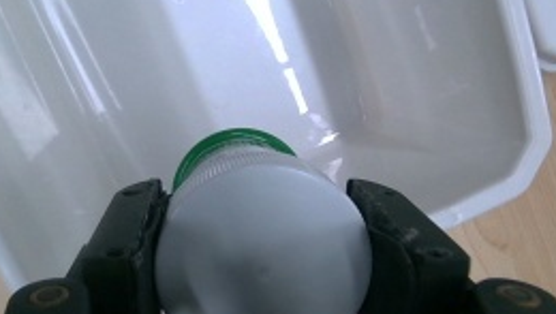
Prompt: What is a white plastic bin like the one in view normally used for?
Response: holding or storing items

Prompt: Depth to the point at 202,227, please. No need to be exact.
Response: 8 cm

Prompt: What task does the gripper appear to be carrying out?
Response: moving an object into or out of a bin

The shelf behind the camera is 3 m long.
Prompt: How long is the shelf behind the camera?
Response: The shelf behind the camera is 3 m long.

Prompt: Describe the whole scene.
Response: A black two-fingered gripper holds a rounded grey-topped object with a ridged edge and a green part behind it. Below is a glossy white plastic bin with light reflecting off its inside. A light wood-coloured surface shows around the bin, with another white edge in the upper right corner.

